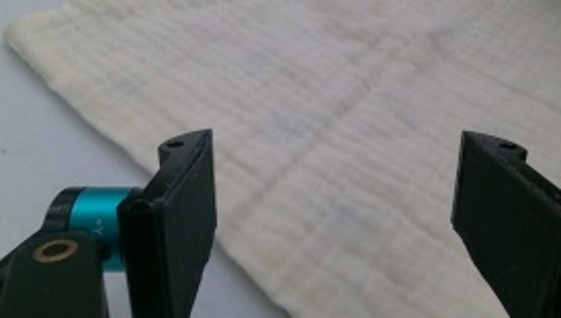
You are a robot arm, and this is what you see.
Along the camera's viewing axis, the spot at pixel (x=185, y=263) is 8.2 centimetres out.
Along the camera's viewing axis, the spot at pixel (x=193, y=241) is 8.6 centimetres out.
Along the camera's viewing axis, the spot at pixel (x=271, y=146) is 19.1 centimetres out.
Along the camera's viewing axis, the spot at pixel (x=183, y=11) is 24.5 centimetres out.
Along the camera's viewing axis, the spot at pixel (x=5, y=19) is 23.2 centimetres out.
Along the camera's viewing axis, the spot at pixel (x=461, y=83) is 22.4 centimetres out.
